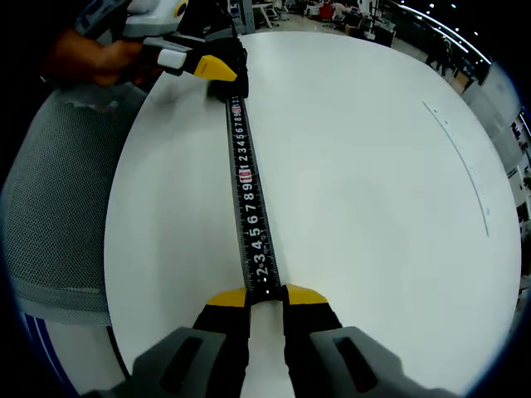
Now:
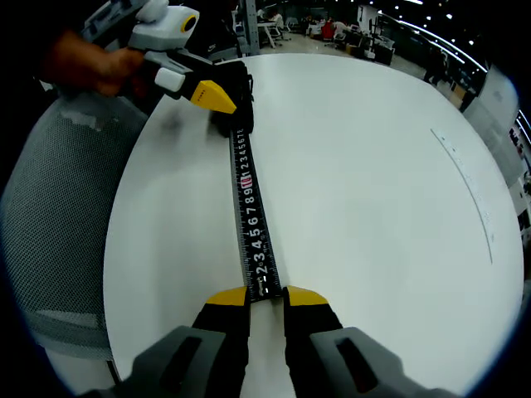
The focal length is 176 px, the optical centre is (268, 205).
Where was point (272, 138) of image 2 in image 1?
[267, 106]
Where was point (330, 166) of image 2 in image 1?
[322, 129]
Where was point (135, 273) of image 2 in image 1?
[133, 234]
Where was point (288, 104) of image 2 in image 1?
[283, 77]
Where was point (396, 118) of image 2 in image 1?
[391, 94]
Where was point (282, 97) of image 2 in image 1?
[278, 71]
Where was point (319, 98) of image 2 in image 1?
[314, 72]
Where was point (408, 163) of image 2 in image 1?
[401, 133]
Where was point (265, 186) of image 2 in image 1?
[258, 145]
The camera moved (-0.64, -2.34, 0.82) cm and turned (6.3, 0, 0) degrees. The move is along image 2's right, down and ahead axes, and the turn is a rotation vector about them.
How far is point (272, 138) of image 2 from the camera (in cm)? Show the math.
Same point in image 1: (267, 106)
Lens distortion: too large to triangulate
Depth by eye ≈ 20.5 cm
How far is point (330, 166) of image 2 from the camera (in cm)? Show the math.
Same point in image 1: (322, 129)
Lens distortion: too large to triangulate
Depth by eye ≈ 18.1 cm
